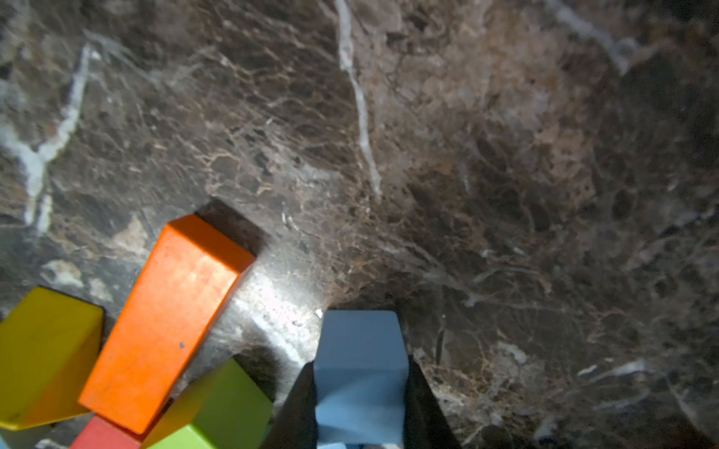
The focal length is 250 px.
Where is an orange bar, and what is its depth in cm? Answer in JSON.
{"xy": [167, 310], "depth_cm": 9.1}
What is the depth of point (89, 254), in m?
0.102
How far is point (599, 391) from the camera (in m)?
0.114
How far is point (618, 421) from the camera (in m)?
0.118
